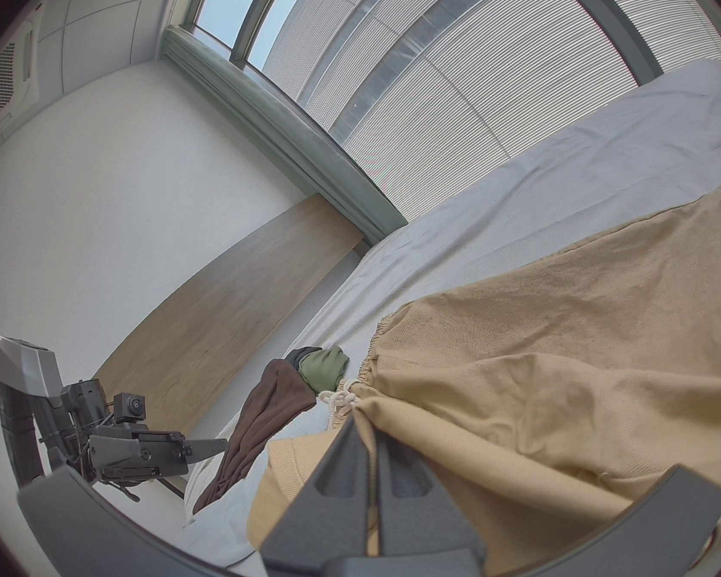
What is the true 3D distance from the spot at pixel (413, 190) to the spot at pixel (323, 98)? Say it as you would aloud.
Seventy-eight centimetres.
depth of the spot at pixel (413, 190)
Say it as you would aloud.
One hundred seven centimetres.
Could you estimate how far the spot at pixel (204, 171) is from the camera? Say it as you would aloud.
Ninety-six centimetres.
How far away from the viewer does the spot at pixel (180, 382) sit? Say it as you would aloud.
Sixty-one centimetres.
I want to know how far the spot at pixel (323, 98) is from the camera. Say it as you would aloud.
One hundred five centimetres.
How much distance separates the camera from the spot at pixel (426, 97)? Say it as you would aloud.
Seventy-seven centimetres.
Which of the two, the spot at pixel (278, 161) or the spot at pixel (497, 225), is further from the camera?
The spot at pixel (278, 161).
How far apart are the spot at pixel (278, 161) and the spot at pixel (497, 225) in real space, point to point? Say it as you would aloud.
One hundred thirty centimetres.
